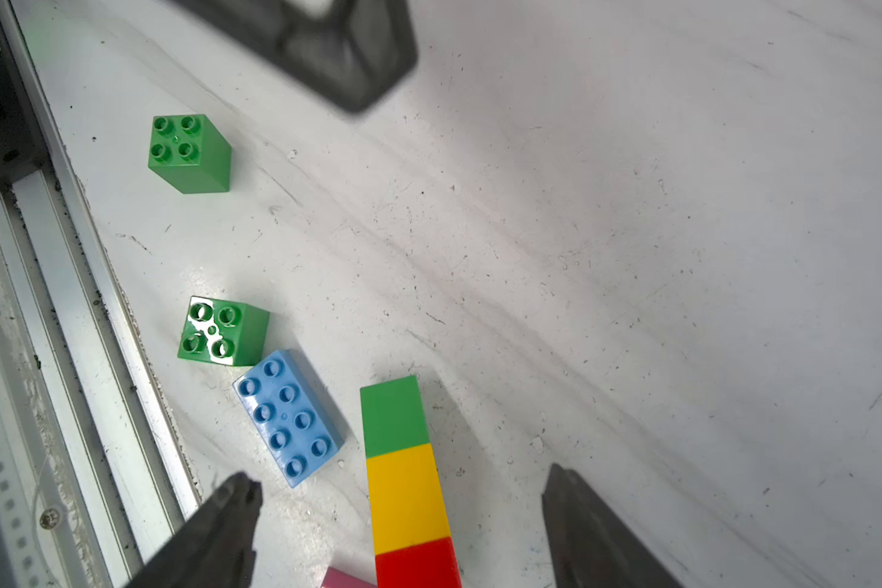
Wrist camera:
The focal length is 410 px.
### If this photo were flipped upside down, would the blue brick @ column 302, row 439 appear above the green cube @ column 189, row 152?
Yes.

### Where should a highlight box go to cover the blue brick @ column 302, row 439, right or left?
Left.

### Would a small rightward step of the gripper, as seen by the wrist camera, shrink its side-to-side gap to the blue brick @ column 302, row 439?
No.

